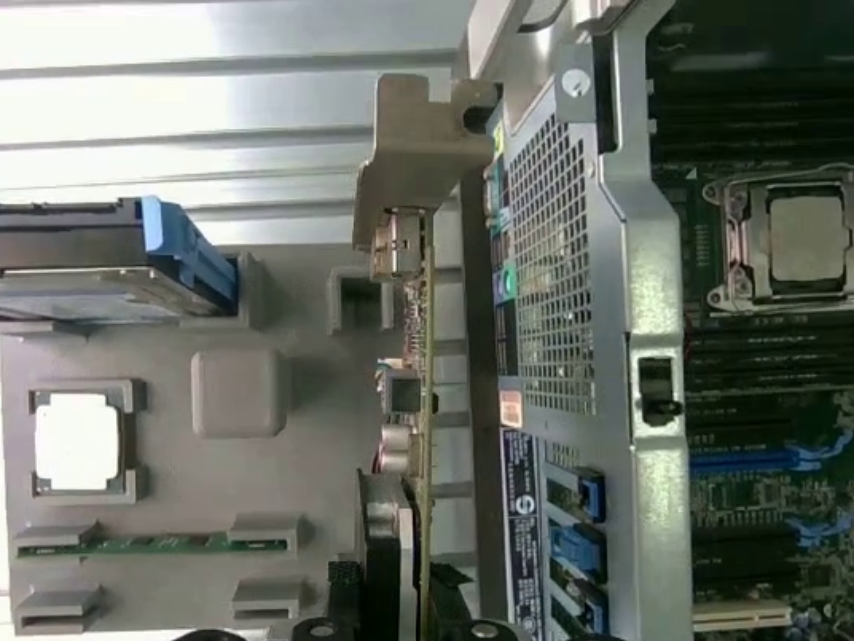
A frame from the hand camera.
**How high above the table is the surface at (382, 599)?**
Measured up from the table, the surface at (382, 599) is at 21.1 cm.

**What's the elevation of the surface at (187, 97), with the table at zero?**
The surface at (187, 97) is 0.0 cm above the table.

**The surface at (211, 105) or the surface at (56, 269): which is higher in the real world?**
Of the surface at (211, 105) and the surface at (56, 269), the surface at (56, 269) is higher.

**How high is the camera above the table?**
The lens's height over the table is 34.7 cm.

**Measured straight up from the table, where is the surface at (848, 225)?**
Relative to the table, the height of the surface at (848, 225) is 2.0 cm.

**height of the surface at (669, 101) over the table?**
The surface at (669, 101) is 2.1 cm above the table.

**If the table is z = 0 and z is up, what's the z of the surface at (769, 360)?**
The surface at (769, 360) is 1.6 cm above the table.

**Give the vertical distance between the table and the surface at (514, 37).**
The surface at (514, 37) is 9.6 cm above the table.

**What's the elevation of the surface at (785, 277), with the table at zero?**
Relative to the table, the height of the surface at (785, 277) is 2.2 cm.

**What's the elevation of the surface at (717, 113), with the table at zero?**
Relative to the table, the height of the surface at (717, 113) is 1.9 cm.

